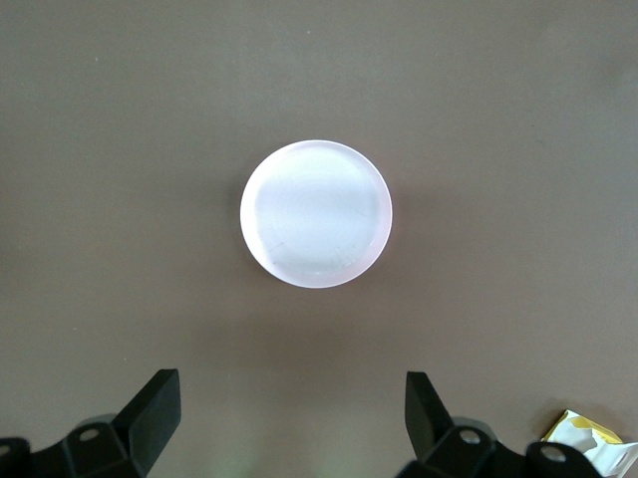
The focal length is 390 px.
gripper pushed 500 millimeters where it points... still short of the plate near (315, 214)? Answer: no
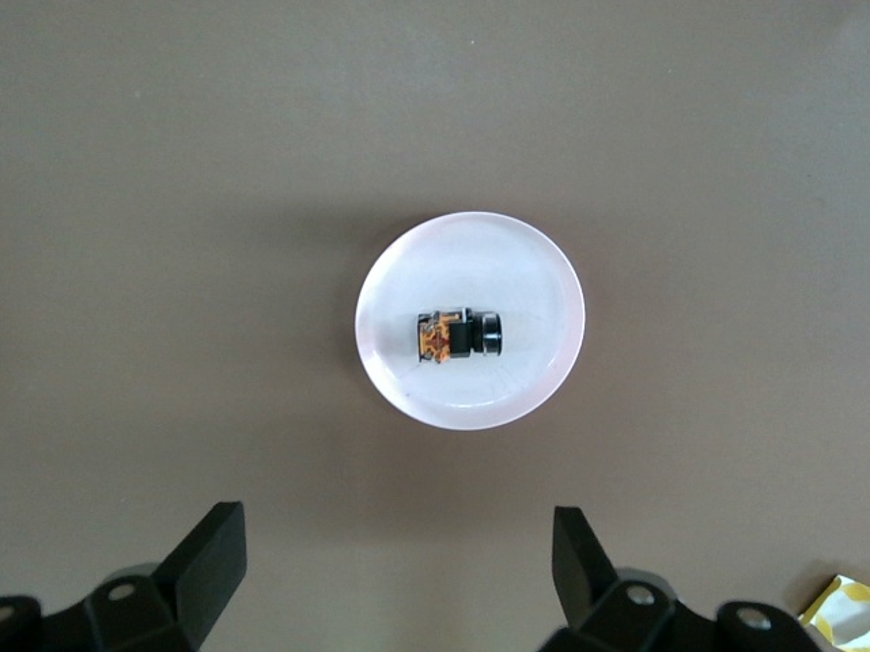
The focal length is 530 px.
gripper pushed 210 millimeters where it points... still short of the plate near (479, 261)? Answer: yes
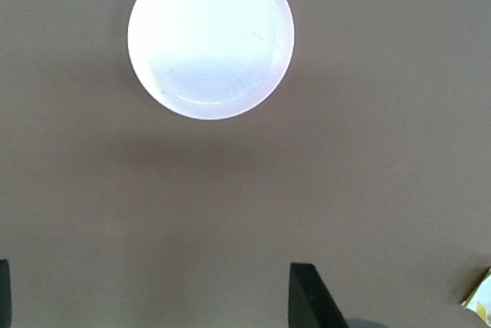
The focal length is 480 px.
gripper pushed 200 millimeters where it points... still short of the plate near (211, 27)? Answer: yes
